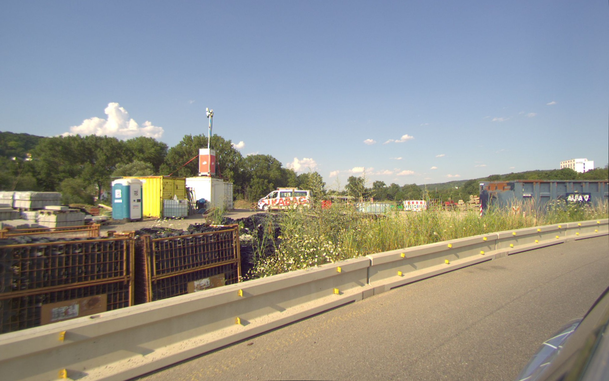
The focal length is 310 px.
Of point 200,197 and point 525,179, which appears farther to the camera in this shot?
point 200,197

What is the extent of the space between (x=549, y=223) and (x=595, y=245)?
105cm

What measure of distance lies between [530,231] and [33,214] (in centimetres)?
1776

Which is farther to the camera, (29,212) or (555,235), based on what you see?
(29,212)

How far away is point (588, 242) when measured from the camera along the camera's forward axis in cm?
840

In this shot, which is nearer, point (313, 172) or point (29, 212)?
point (313, 172)

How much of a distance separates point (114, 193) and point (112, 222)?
1.53m

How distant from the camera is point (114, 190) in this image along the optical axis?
1711cm

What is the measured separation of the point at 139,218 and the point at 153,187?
2774 millimetres

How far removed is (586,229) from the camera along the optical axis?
9457 millimetres

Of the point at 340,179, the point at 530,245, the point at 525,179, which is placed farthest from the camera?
the point at 525,179

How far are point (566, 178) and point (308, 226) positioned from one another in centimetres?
1677

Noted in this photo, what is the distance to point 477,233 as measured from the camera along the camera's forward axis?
650cm

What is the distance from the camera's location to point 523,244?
23.8 ft

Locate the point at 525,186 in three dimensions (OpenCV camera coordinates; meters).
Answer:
(10.89, -0.03, 15.26)

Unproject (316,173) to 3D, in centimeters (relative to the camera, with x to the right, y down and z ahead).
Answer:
(26, -22, 529)

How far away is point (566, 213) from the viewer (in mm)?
10119

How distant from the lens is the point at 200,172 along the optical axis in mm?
26321

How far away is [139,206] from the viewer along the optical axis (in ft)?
57.6

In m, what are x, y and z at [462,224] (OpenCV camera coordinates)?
(3.88, 0.88, 7.56)

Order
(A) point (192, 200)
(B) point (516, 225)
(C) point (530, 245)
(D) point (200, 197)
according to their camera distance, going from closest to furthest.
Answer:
(C) point (530, 245), (B) point (516, 225), (A) point (192, 200), (D) point (200, 197)

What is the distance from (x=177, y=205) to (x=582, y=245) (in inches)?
729

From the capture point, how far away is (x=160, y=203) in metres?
19.6
